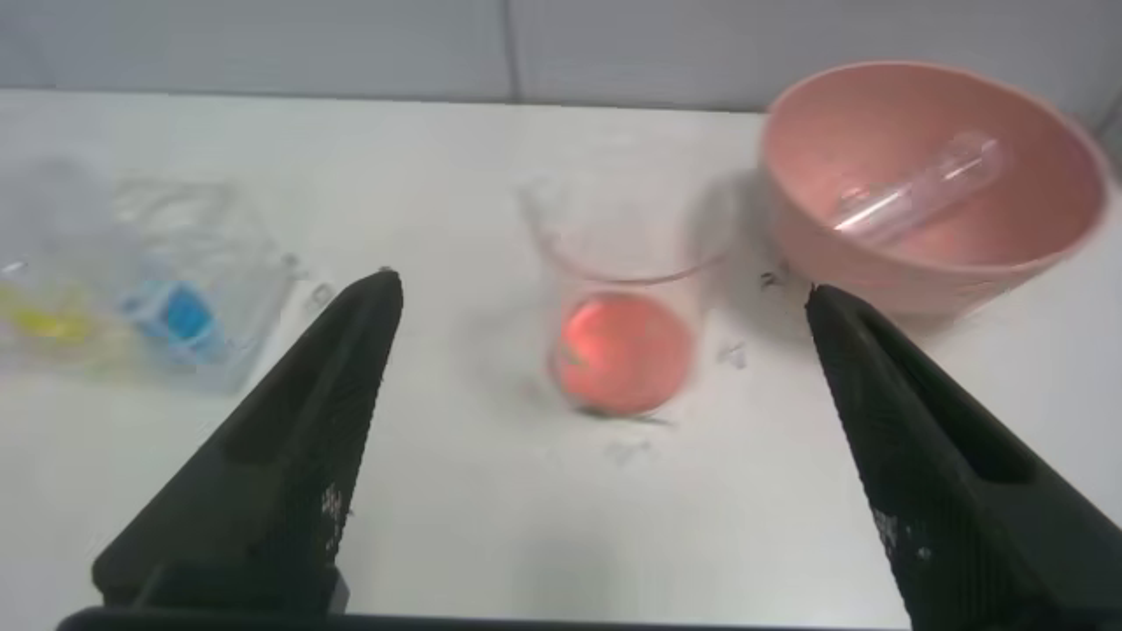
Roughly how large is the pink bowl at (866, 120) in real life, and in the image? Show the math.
Physical size ~ 14.2 cm
Edges: (768, 189), (1105, 189)
Apparent size = 1105 - 768 = 337 px
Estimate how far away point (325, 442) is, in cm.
8.4
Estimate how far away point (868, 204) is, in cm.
32.4
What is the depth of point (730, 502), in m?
0.250
